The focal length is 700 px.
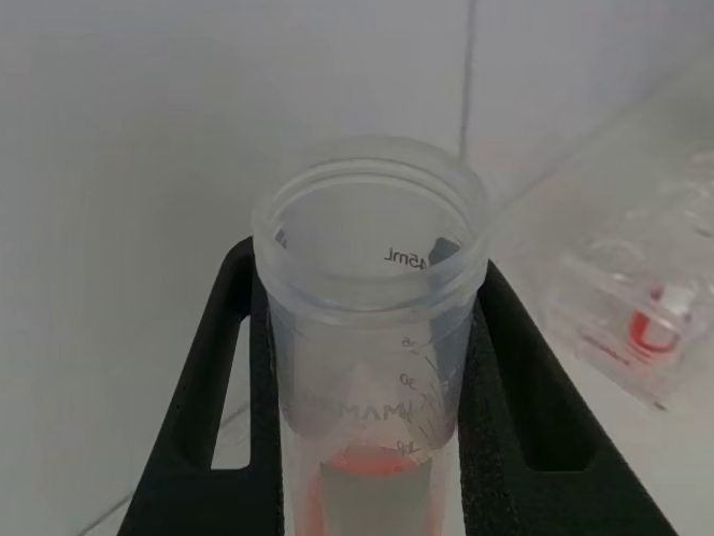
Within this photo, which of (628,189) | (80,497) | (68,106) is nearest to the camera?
(68,106)

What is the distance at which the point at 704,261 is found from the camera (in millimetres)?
436

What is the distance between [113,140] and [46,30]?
0.05m

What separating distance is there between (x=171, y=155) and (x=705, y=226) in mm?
332

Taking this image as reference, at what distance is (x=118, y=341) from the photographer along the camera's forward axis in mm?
346

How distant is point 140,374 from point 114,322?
0.05 meters

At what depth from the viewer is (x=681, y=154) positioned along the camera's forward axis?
590 mm

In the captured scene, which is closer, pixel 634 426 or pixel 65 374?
pixel 65 374

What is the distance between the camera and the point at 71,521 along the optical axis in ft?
1.28

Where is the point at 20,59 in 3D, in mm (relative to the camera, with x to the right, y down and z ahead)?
(-123, -76, 244)

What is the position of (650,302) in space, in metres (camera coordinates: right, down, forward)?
(0.163, 0.020, 0.403)

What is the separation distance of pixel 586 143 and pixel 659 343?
0.24m

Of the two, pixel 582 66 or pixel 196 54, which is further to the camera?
pixel 582 66

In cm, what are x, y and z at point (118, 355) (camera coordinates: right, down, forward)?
(-12.4, 4.6, 35.2)

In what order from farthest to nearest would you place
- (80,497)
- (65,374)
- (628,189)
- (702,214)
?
1. (628,189)
2. (702,214)
3. (80,497)
4. (65,374)

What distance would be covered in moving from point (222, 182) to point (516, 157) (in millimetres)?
263

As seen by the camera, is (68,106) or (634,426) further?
(634,426)

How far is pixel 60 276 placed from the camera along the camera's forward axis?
0.30m

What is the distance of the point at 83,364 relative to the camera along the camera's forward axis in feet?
1.10

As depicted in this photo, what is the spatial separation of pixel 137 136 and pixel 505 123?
280mm

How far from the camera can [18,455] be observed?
33.5 centimetres

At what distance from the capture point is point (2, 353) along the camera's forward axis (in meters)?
0.30

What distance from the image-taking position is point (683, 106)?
627mm
